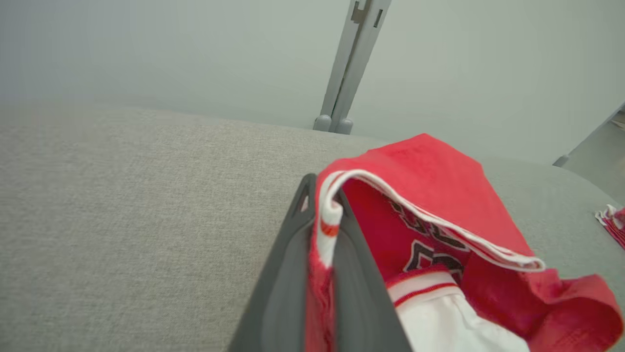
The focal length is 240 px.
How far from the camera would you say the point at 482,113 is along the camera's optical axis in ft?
2.24

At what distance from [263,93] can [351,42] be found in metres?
0.23

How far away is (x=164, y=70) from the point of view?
49.9 cm

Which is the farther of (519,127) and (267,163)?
(519,127)

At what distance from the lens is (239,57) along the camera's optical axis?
0.50 m

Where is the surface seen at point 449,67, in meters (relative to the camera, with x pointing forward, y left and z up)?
(0.576, -0.335, 0.248)

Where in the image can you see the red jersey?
[439, 181]

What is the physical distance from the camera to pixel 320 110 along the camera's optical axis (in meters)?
0.61

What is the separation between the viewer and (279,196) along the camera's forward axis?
0.22 m

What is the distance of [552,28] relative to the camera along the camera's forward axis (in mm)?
535

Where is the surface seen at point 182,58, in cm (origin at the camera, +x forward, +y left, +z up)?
(48.8, 27.4, 22.9)

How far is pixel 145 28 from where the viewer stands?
0.44m

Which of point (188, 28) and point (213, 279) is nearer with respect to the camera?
point (213, 279)

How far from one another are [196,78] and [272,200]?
1.439 feet

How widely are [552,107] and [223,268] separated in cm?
100.0

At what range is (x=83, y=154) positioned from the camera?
20.9 centimetres

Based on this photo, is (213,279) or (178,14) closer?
(213,279)

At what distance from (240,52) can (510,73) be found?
68.1cm
